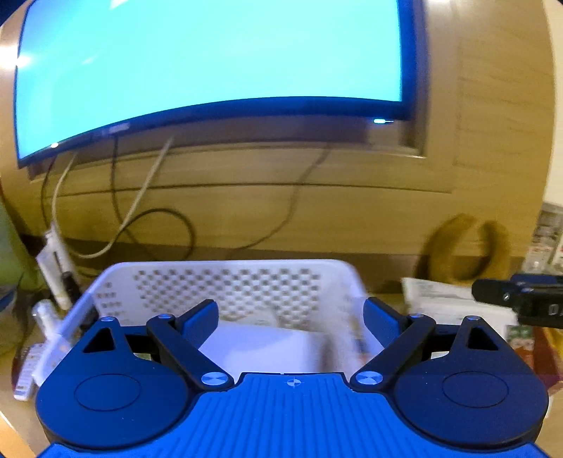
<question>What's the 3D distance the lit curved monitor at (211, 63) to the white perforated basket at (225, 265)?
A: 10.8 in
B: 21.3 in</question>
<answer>A</answer>
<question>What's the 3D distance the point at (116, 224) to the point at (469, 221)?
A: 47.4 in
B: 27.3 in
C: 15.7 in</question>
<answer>B</answer>
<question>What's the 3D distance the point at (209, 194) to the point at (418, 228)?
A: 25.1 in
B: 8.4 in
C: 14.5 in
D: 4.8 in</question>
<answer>C</answer>
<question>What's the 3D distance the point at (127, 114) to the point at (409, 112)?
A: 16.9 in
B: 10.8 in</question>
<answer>A</answer>
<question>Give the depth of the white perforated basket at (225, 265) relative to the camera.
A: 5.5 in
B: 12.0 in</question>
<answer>B</answer>
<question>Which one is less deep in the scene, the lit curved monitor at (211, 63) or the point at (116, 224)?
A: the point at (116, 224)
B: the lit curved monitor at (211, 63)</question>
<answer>B</answer>
